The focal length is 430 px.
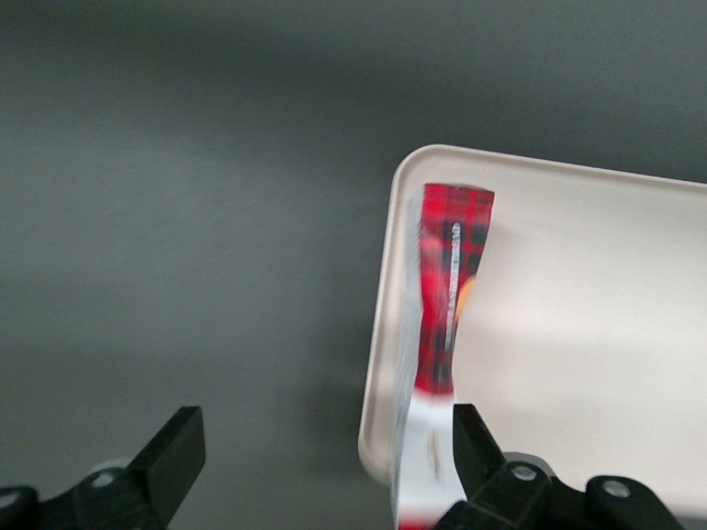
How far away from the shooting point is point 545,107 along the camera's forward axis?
1.100 feet

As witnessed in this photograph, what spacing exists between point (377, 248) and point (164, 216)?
0.164m

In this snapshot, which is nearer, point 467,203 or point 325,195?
point 467,203

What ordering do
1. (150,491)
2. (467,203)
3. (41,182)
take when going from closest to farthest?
(150,491)
(467,203)
(41,182)

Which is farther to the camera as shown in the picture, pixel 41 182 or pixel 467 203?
pixel 41 182

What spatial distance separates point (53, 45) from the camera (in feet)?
1.036

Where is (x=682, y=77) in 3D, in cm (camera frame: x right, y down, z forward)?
(25.8, -15.3, 33.9)

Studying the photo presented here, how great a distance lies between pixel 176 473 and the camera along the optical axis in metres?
0.125

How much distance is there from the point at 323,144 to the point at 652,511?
294 mm

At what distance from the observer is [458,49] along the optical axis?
0.331 metres

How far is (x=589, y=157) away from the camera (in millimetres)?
339

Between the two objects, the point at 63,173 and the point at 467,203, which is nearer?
the point at 467,203

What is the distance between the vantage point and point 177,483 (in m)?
0.126

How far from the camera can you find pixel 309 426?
336 millimetres

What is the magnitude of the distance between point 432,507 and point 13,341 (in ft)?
1.060

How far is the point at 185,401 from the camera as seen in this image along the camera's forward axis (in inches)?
12.99

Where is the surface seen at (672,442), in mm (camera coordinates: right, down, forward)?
(261, 142, 352)

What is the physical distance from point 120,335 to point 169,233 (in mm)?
86

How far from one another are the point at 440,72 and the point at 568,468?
335 millimetres

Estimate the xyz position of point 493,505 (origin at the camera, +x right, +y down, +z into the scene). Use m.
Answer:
(0.028, 0.049, 0.088)

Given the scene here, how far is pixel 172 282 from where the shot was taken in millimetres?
326

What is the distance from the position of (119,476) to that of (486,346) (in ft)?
0.937

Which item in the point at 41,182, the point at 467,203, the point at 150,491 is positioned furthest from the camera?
the point at 41,182
